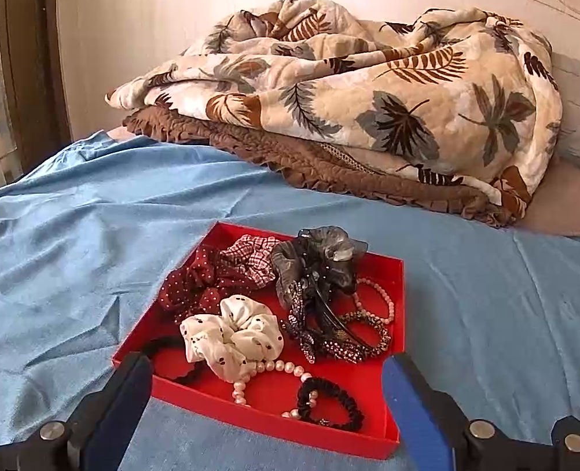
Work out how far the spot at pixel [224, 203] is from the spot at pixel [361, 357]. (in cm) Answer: 33.6
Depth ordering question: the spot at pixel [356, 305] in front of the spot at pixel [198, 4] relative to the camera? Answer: Yes
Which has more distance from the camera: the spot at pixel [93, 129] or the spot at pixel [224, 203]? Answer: spot at pixel [93, 129]
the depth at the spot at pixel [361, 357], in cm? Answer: 30.6
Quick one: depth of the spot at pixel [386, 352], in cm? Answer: 32.7
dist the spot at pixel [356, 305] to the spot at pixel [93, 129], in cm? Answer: 114.8
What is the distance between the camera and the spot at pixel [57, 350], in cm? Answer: 27.8
